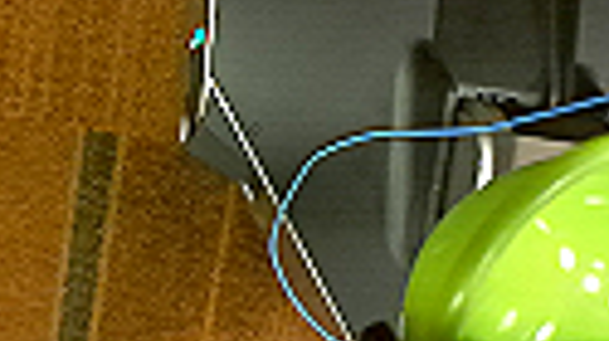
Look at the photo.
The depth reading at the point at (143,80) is 670 millimeters.
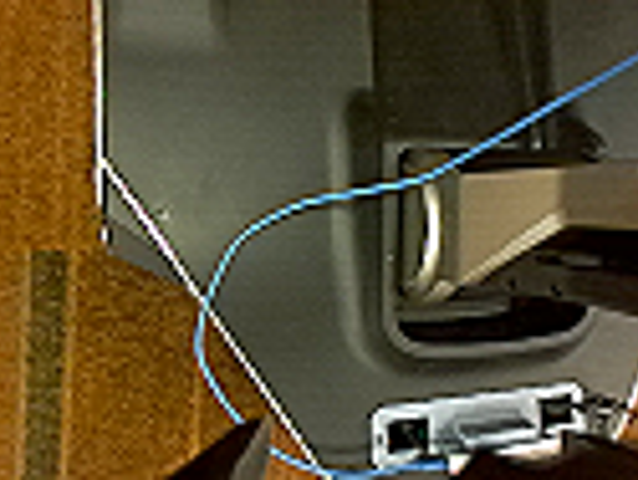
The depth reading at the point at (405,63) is 450 millimeters.
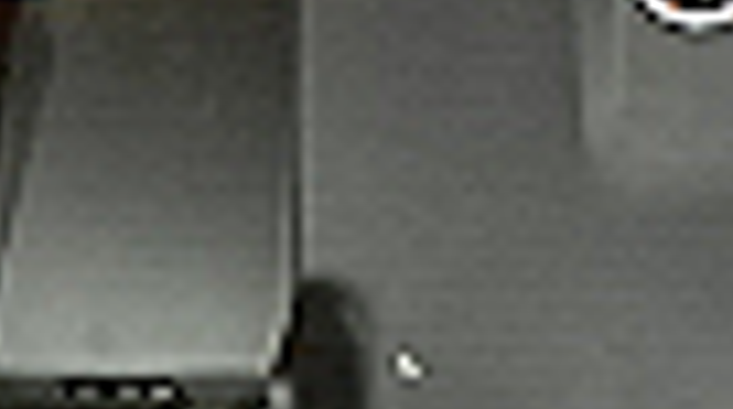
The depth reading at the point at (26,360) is 480 millimeters.
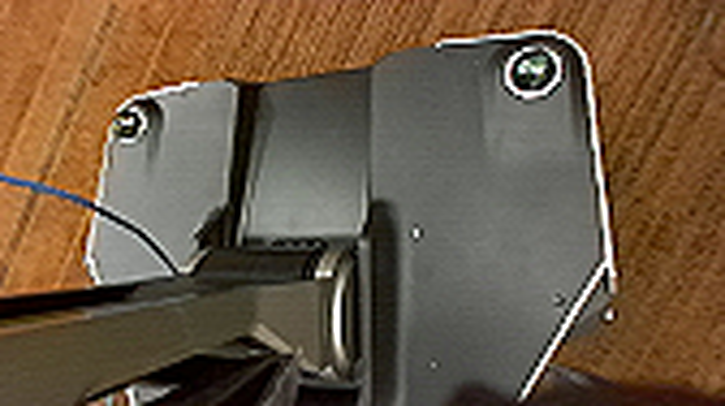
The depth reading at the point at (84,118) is 983 millimeters.
